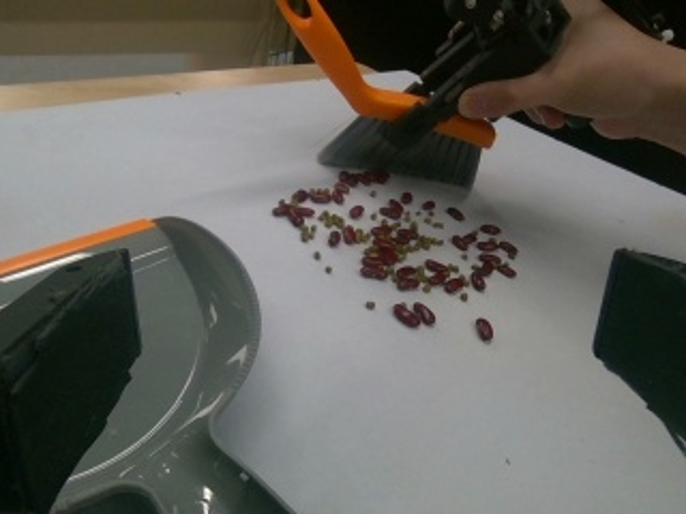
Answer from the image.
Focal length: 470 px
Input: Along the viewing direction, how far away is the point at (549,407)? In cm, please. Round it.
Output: 24 cm from the camera.
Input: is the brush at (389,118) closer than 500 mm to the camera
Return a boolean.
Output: true
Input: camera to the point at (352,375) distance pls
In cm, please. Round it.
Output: It's roughly 22 cm from the lens.
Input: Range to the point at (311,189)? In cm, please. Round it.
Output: Somewhere near 35 cm.
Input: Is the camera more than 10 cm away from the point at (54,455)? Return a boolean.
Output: false
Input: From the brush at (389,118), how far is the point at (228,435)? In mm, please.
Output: The distance is about 260 mm.
